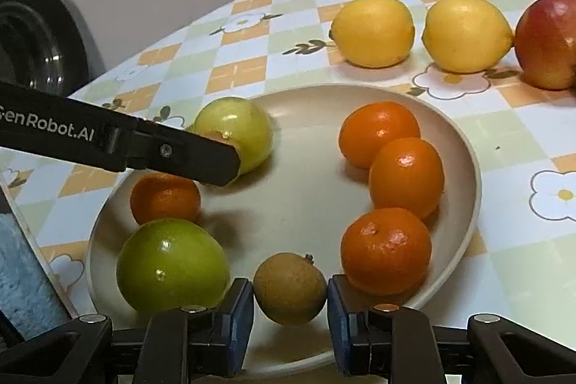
Input: Making a collage where they overlap and the real depth order is kept, which of the round yellow lemon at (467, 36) or the green fruit at (172, 265) goes behind?
Output: the round yellow lemon
Input: With image rows numbered from the top starting at zero, is the row number of the round yellow lemon larger than that of the orange fruit at (385, 251)?
Output: no
Input: Measuring in pixels up from the bottom edge of the photo, is the round yellow lemon at a greater height than the orange fruit at (385, 251)?
Output: yes
Input: If a robot cleared objects in order of distance from the camera, nearest first, would the green fruit at (172, 265) be cleared before the round yellow lemon?
Output: yes
